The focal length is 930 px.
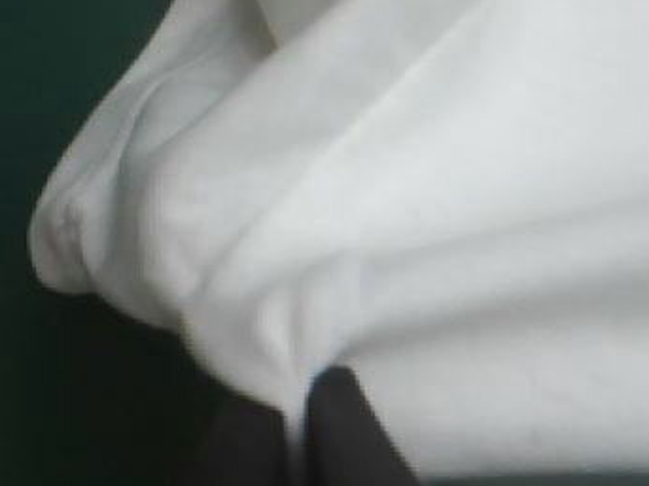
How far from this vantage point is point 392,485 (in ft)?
0.29

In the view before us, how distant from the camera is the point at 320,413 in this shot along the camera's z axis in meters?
0.10

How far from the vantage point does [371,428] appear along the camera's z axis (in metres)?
0.10

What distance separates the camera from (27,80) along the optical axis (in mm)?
208

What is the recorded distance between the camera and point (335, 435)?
98 millimetres

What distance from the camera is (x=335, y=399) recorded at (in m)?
0.11
